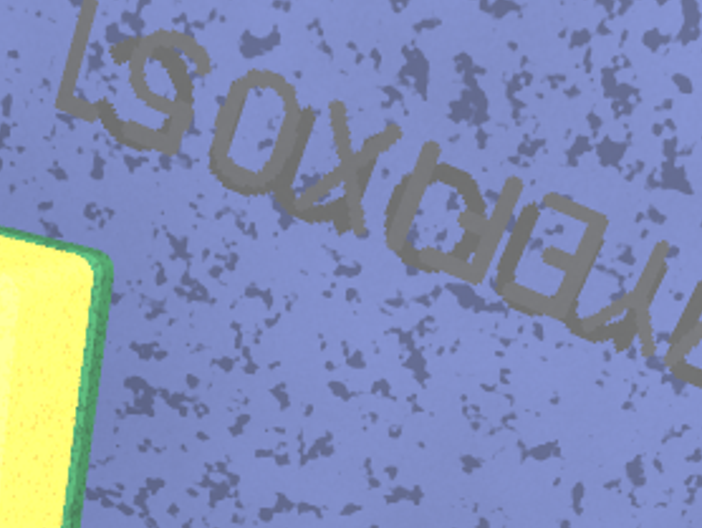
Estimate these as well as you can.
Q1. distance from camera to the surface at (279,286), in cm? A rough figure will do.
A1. The depth is 12 cm.

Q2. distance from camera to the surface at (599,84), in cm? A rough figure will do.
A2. The camera is 11 cm from the surface at (599,84).

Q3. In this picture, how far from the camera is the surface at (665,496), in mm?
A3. Estimated at 116 mm.

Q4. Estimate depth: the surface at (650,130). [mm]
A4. 111 mm, roughly.

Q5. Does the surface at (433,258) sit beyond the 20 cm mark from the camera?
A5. no

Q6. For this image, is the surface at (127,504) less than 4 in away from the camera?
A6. no

